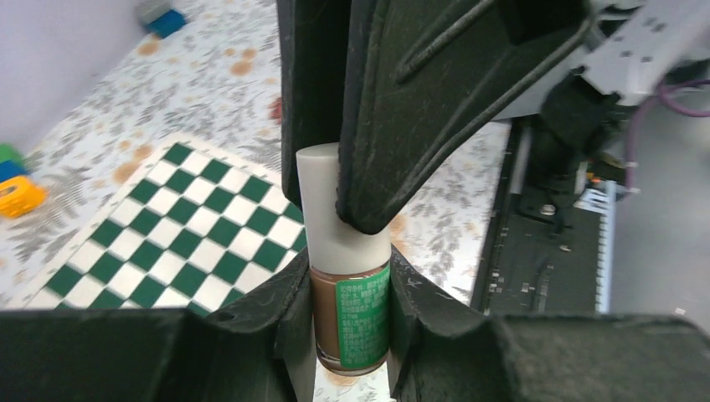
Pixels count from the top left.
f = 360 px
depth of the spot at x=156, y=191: 20.5 inches.
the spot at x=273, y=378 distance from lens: 2.5 inches.
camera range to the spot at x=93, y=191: 20.7 inches.
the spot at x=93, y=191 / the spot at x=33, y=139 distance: 6.7 inches.
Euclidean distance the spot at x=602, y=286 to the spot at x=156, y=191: 23.7 inches.
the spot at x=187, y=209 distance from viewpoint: 19.8 inches.
